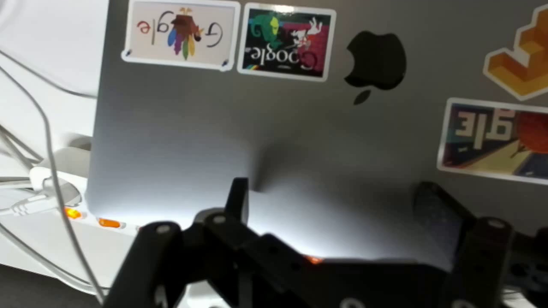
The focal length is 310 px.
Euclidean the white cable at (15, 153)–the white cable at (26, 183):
0.044 m.
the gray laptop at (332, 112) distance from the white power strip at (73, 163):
0.278 m.
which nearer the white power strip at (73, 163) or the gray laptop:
The gray laptop.
